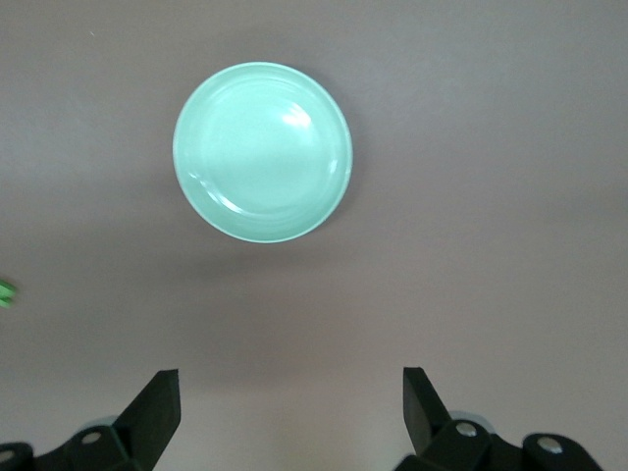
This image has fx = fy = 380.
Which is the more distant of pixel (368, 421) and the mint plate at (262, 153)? pixel (368, 421)
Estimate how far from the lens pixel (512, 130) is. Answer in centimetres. roughly 42.4cm
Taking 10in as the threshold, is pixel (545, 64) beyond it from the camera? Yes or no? yes
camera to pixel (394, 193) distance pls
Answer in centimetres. roughly 45.1cm
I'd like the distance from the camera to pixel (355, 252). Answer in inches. roughly 18.6in
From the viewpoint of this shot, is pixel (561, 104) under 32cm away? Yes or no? no
